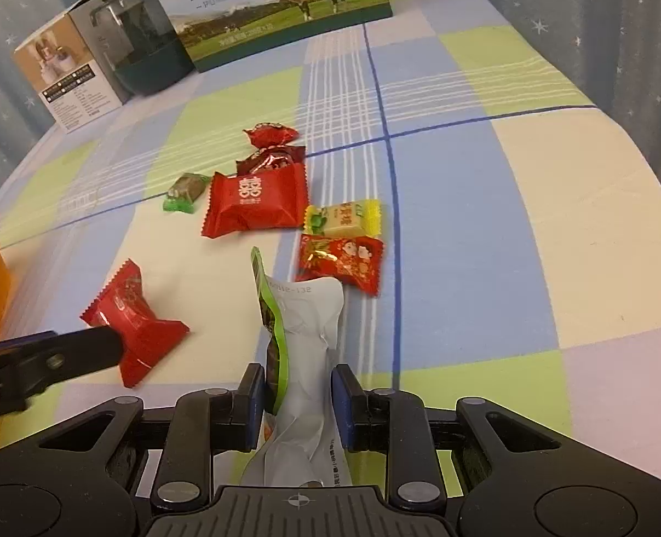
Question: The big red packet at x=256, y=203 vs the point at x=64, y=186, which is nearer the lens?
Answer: The big red packet at x=256, y=203 is nearer.

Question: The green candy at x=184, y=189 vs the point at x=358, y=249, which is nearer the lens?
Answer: The point at x=358, y=249 is nearer.

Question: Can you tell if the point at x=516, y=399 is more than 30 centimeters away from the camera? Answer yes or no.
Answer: no

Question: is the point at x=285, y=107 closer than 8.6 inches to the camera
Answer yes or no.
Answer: no

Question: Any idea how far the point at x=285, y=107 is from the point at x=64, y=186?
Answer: I'd say 29.9 centimeters.

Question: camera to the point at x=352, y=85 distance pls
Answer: It's about 34.6 centimeters away.

